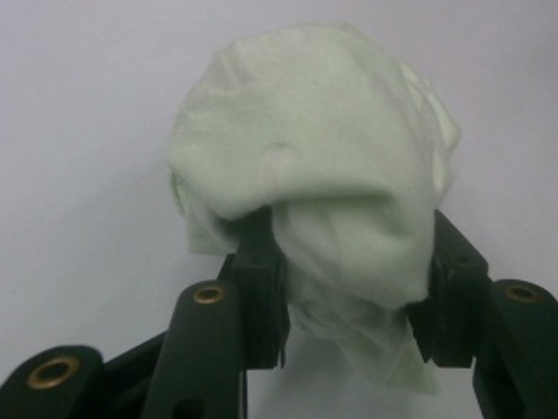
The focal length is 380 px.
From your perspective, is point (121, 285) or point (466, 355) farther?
point (121, 285)

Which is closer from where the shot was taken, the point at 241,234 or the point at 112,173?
the point at 241,234

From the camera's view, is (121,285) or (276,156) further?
(121,285)

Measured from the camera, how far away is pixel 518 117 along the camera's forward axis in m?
0.195

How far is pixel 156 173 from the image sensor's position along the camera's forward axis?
16.5cm

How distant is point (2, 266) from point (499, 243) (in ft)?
0.627

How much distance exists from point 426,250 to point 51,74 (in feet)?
0.661

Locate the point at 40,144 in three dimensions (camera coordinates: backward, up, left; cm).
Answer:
(-17.2, 2.8, 10.3)

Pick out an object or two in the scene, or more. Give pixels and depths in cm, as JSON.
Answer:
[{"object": "cloth", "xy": [321, 184], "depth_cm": 7.1}]

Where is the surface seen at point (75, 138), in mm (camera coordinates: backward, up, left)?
(-173, 31, 89)

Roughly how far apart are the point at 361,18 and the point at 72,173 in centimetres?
18.7

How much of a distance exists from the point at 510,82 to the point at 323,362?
0.195 metres

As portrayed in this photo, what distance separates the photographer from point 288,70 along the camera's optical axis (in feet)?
0.254

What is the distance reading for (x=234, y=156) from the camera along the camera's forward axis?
77 millimetres

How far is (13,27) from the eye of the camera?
0.213 m

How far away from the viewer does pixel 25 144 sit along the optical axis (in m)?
0.171

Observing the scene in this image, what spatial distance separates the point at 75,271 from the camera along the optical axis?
0.462 ft

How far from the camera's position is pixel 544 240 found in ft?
0.507
